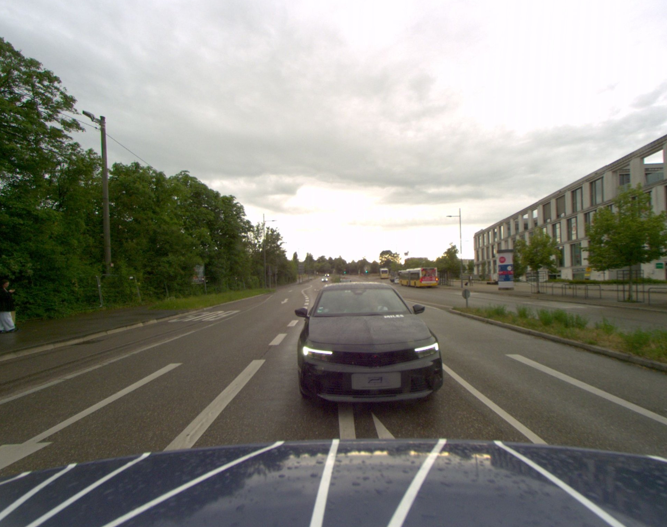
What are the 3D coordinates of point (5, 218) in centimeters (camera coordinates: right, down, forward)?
(-1159, -156, 1135)

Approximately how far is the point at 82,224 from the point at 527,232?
69011mm

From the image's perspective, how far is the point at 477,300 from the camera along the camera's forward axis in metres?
22.9

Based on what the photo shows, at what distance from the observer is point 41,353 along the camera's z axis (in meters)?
8.19

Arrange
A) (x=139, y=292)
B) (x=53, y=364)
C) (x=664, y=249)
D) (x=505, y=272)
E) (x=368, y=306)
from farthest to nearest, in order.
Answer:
(x=505, y=272) > (x=139, y=292) > (x=664, y=249) > (x=53, y=364) > (x=368, y=306)

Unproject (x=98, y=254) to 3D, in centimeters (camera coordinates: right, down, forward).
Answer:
(-1415, -46, 1920)

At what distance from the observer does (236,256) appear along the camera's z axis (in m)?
39.8

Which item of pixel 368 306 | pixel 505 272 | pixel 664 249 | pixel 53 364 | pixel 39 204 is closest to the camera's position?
pixel 368 306

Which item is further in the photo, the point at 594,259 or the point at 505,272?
the point at 505,272

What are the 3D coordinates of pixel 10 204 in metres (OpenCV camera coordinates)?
(-12.45, -2.23, 12.46)

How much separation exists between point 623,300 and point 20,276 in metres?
32.1

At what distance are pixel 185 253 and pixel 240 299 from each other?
6300 millimetres

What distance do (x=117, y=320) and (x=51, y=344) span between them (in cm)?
523

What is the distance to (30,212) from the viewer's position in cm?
1272

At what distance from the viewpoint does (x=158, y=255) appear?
27074 mm

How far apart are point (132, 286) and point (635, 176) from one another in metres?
50.6

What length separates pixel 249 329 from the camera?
36.1 feet

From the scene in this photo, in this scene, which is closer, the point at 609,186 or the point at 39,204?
the point at 39,204

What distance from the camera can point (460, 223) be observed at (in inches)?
1607

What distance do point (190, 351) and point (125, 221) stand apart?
18.3 m

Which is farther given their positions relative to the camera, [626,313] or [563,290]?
[563,290]

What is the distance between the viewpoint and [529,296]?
23706mm

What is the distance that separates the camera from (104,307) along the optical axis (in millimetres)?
17521
